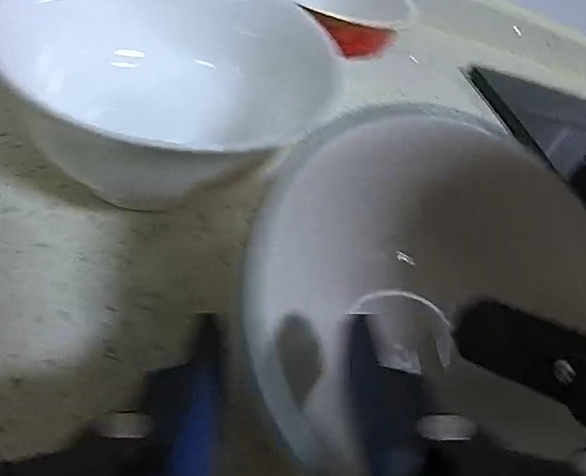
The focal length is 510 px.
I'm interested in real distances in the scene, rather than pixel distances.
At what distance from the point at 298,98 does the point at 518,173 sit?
7.4 centimetres

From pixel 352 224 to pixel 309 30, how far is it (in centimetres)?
8.4

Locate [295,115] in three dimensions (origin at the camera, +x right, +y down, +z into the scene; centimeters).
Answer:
(0.1, -3.8, 15.8)

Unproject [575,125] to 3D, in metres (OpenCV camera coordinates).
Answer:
(0.210, -0.079, 0.333)

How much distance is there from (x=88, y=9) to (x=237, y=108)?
2.53 inches

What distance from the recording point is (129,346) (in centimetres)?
12.9

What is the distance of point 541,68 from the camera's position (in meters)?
0.417

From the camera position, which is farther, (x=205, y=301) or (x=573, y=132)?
(x=573, y=132)

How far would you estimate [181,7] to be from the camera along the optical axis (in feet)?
0.556

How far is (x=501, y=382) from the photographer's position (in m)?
0.132

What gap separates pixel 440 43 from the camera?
35.1 centimetres

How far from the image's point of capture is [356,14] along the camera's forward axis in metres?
0.253

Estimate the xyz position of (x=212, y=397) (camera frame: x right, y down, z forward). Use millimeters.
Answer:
(-15, 30, 91)

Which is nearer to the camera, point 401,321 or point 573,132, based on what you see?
point 401,321

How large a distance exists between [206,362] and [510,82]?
0.323 meters

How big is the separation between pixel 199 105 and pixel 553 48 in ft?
1.281

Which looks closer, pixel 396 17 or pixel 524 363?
pixel 524 363

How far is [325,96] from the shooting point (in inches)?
6.02

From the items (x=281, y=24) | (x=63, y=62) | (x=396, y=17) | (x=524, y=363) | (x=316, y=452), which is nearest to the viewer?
(x=316, y=452)

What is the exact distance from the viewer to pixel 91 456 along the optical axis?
0.232 ft

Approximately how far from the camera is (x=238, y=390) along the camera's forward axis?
13.3cm

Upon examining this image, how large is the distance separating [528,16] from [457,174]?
0.359m

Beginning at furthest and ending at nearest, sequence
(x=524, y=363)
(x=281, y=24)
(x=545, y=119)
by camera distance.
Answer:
(x=545, y=119)
(x=281, y=24)
(x=524, y=363)
